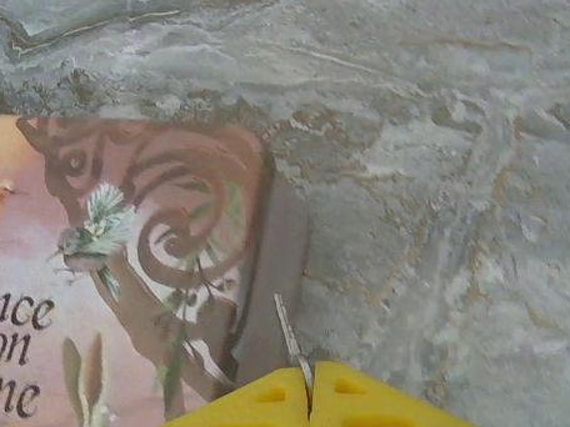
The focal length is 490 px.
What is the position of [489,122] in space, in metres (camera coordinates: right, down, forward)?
(0.102, -0.045, 0.238)

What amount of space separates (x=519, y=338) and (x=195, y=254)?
0.146 meters

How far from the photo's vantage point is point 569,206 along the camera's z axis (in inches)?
8.51

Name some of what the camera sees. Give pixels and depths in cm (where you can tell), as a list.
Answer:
- tin (39, 282): 15.5 cm
- key (288, 340)

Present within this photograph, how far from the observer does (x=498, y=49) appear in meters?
0.249

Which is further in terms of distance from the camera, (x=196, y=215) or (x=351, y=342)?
(x=351, y=342)

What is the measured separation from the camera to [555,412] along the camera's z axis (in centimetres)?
19.4

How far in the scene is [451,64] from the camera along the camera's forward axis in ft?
0.832

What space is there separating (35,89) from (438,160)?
265mm

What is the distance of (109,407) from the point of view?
13.6 cm

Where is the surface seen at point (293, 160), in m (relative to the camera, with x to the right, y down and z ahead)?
(0.004, -0.028, 0.261)

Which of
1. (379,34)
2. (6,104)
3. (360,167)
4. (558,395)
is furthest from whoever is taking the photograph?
(6,104)

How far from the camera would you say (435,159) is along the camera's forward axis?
240 mm

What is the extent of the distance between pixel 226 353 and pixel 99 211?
63 mm

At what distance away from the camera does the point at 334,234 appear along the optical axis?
0.796 feet

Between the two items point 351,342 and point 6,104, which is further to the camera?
point 6,104

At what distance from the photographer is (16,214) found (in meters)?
0.166

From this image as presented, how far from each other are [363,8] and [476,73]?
0.256 feet
